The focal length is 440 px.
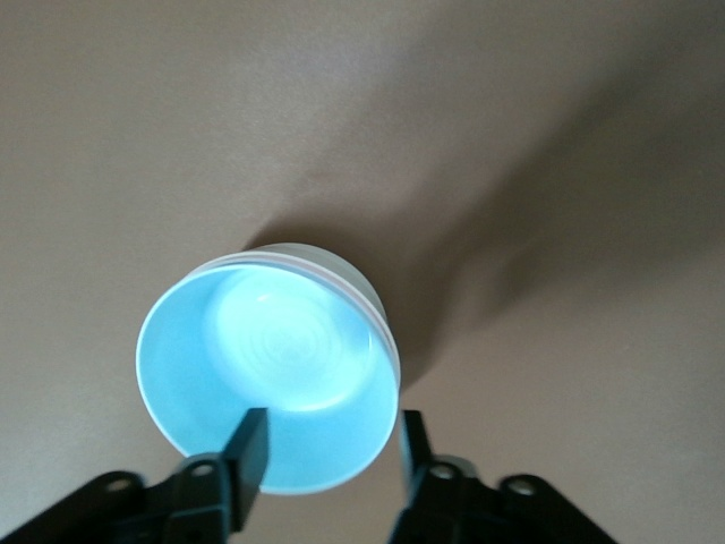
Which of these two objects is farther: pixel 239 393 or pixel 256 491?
pixel 239 393

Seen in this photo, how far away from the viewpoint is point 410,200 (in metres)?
0.216

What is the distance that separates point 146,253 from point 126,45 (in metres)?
0.104

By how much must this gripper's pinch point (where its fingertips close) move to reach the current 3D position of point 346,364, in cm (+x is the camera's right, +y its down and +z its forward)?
(0.1, -1.2, 6.5)

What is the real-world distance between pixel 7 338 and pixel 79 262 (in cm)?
8.4

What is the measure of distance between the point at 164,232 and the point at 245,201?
2.01 inches

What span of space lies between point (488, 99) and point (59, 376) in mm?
308

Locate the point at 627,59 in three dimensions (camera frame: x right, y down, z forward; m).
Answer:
(0.108, -0.089, 0.179)

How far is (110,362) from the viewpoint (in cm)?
27.4

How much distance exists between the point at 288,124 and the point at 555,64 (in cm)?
12.2

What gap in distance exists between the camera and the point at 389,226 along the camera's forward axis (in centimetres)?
22.2

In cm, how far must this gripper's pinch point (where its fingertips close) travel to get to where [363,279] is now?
8.5

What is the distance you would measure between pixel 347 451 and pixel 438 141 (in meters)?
0.151

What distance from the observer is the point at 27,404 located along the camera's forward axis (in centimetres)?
29.7

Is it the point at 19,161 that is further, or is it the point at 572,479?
the point at 572,479

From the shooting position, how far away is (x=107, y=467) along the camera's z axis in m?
0.309

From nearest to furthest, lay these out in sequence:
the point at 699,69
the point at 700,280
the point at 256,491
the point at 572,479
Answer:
1. the point at 256,491
2. the point at 699,69
3. the point at 700,280
4. the point at 572,479

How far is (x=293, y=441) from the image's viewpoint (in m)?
0.224

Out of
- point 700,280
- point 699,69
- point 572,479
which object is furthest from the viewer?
point 572,479

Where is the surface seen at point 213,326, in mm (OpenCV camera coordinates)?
(-79, 28, 229)

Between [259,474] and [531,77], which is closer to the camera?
[259,474]

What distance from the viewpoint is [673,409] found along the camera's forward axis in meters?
0.237

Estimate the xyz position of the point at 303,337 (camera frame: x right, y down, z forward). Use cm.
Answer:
(-3.2, 3.3, 22.8)

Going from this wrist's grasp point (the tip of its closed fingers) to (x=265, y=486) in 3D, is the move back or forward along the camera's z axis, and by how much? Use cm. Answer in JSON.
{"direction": "forward", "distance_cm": 3.3}

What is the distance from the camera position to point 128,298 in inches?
10.06

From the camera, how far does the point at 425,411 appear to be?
255mm

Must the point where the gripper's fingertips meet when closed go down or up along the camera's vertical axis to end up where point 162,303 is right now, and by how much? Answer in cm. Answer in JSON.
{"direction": "up", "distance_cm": 4.8}
